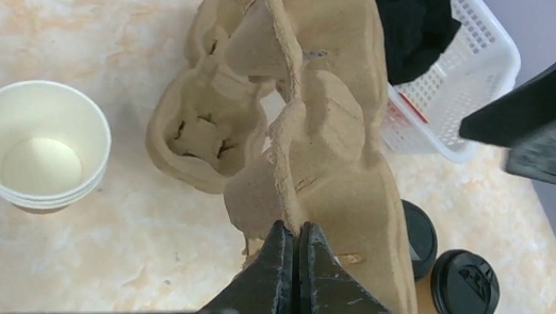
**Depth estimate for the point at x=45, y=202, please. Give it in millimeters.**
Maybe 326 mm.

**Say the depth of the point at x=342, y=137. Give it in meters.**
Estimated at 0.186 m.

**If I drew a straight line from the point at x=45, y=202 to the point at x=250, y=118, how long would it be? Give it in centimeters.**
approx 21.0 cm

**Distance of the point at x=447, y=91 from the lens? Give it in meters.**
About 0.700 m from the camera.

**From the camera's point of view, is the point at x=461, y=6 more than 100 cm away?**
no

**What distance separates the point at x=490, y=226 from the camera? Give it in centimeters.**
About 67.7 cm.

